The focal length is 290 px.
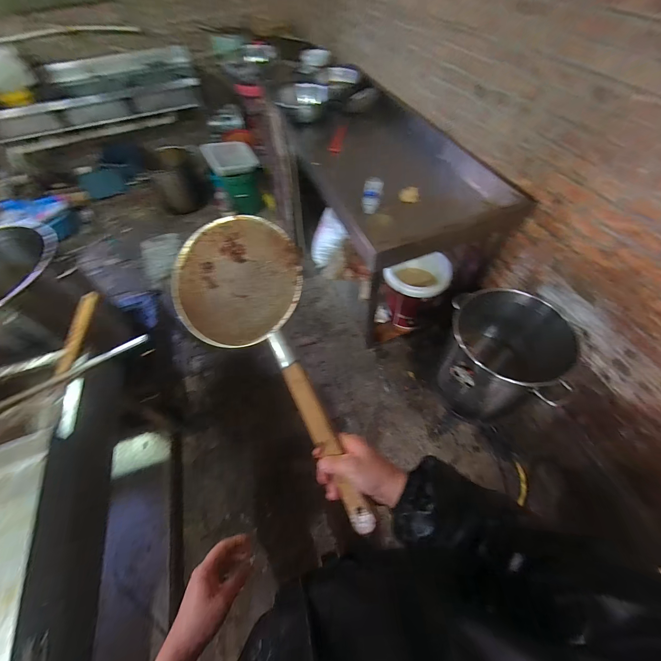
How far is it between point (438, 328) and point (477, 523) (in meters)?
1.301

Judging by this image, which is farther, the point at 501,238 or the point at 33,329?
the point at 501,238

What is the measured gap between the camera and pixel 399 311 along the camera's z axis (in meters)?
1.629

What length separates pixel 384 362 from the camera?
1.753m

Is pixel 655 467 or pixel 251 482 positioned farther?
pixel 251 482

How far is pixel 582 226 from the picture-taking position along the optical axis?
1.027 m

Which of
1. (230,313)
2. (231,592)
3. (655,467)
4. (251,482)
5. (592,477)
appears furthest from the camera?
(251,482)

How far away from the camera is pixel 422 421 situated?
5.101 feet

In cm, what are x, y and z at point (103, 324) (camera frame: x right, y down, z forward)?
(-95.9, -2.7, 124.2)

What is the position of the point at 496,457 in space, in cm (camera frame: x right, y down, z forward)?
(73.6, 56.2, 128.6)

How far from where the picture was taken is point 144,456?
1.362 metres

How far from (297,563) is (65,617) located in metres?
1.003

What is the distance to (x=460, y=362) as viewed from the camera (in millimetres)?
1096

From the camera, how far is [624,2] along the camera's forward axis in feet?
2.624

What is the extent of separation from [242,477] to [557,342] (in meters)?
1.572

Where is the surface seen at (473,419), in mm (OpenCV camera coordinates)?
(659, 408, 1335)

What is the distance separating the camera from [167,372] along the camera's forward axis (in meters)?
1.743

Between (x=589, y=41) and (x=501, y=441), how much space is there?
1.416 meters

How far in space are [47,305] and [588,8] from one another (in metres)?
2.049

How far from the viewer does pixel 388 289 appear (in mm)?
1634

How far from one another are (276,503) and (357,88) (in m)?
2.529

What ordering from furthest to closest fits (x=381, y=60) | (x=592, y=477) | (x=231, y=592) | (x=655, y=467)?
(x=381, y=60)
(x=592, y=477)
(x=655, y=467)
(x=231, y=592)

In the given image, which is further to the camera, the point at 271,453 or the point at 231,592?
the point at 271,453
